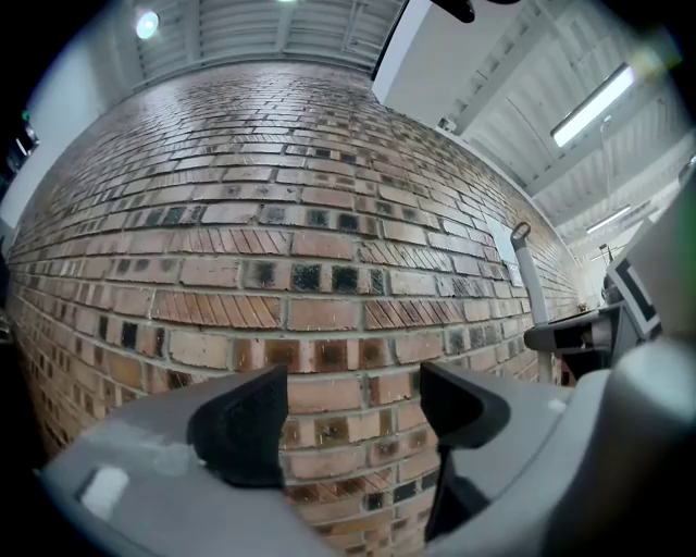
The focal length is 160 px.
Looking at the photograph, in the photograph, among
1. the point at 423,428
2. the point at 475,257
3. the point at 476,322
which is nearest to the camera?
the point at 423,428

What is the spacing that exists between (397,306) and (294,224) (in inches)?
9.42

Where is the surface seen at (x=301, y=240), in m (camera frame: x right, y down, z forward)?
(-0.088, -0.076, 0.276)

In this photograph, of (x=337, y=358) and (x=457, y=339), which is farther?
(x=457, y=339)

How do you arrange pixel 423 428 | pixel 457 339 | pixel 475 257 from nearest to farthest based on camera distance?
pixel 423 428 < pixel 457 339 < pixel 475 257

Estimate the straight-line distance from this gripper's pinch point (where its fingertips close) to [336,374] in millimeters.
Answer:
143

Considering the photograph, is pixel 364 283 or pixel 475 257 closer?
pixel 364 283

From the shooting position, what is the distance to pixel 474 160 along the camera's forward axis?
80.5 cm

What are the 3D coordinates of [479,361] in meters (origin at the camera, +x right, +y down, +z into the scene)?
(0.291, 0.179, 0.303)

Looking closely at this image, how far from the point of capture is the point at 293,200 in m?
0.299

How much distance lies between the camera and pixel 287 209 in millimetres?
289

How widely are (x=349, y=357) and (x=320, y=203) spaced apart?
0.957ft

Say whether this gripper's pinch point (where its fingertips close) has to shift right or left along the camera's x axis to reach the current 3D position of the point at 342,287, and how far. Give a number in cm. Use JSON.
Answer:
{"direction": "left", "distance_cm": 2.5}

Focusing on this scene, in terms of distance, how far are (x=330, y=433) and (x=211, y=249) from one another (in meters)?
0.348

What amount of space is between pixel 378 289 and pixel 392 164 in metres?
0.417

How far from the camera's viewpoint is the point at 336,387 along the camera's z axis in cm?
21.8

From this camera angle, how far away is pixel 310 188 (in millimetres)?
320

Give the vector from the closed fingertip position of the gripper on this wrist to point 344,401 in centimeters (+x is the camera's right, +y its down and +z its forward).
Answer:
(-2.0, 12.1, 10.3)

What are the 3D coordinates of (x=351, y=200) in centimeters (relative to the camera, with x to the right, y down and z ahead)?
(-0.1, -18.4, 34.0)

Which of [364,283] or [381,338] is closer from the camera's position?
[381,338]

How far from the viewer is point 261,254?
9.82 inches

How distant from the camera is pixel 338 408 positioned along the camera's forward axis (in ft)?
0.683

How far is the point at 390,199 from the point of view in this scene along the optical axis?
376 mm

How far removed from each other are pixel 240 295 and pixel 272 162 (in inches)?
12.77

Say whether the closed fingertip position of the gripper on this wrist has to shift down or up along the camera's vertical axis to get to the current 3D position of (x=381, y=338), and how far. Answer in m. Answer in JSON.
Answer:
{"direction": "down", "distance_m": 0.037}

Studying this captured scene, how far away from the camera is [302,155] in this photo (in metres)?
0.351

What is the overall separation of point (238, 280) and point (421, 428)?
0.399 m
